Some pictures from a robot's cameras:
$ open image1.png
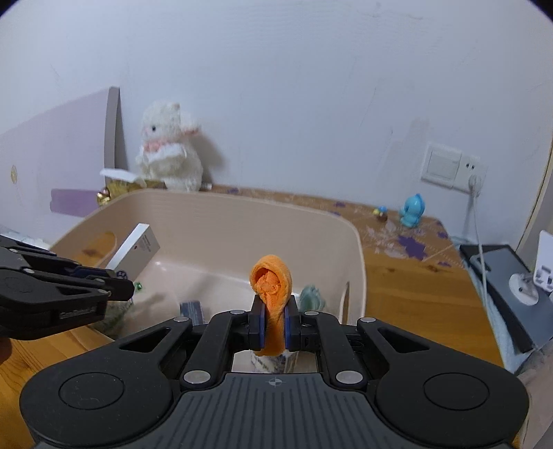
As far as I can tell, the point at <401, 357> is six centimetres from the camera.
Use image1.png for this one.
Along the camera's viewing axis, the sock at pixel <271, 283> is fourteen centimetres out.
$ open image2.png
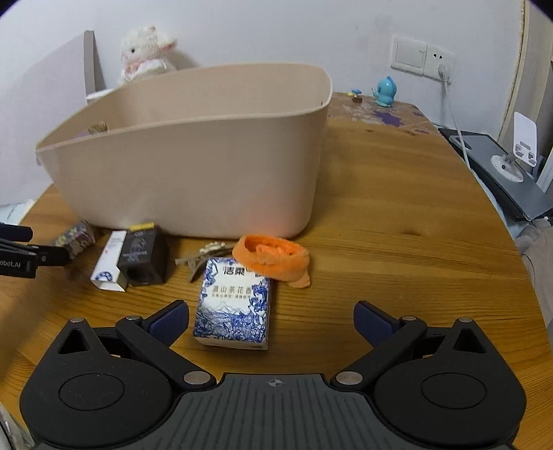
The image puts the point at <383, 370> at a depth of six centimetres.
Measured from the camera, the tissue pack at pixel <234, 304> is seventeen centimetres away.
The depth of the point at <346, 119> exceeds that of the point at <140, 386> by thirty-seven centimetres.
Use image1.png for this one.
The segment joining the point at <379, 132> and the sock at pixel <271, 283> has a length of forty-nine centimetres.
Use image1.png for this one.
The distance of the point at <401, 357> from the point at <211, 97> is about sixty-two centimetres.
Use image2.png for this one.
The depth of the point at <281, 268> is eighteen centimetres.
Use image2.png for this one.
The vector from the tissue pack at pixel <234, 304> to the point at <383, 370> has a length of twelve centimetres.
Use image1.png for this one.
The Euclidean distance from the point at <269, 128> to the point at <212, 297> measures forty centimetres.
